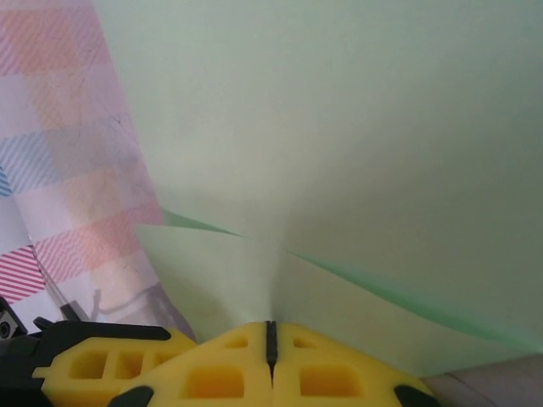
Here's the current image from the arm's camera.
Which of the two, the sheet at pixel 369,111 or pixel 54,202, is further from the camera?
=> pixel 54,202
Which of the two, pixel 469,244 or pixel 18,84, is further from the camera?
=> pixel 18,84
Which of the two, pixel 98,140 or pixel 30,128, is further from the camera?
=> pixel 30,128
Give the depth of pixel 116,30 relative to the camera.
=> 0.107 m
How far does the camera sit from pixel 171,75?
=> 0.092 m
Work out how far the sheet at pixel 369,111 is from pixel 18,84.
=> 0.269 m
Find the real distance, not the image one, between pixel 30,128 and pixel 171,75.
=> 0.222 m
